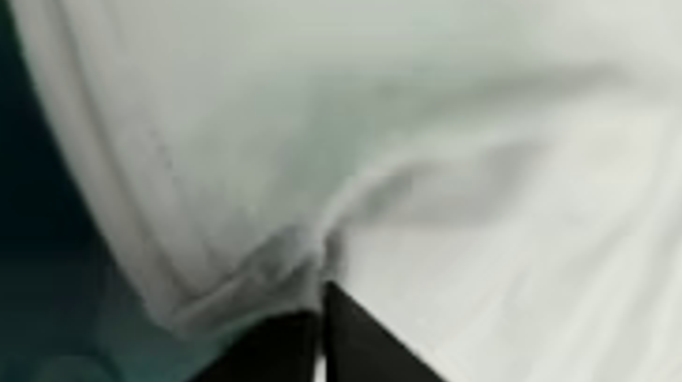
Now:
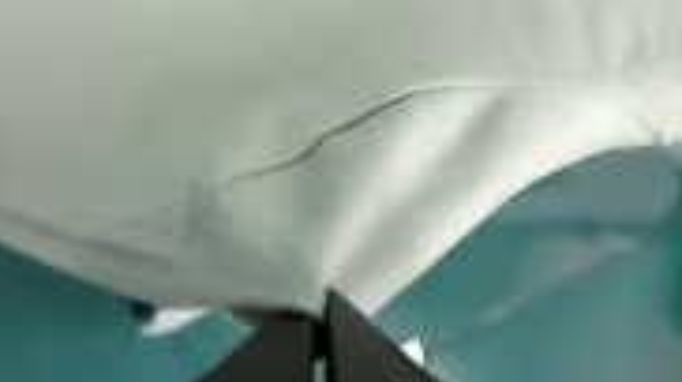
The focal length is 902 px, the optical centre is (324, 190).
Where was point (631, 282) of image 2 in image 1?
out of view
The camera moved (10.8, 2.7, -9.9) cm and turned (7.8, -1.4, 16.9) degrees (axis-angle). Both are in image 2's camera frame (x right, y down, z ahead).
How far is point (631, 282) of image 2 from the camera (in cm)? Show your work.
Match in image 1: out of view, so can't triangulate
Depth by eye ≈ 53.3 cm
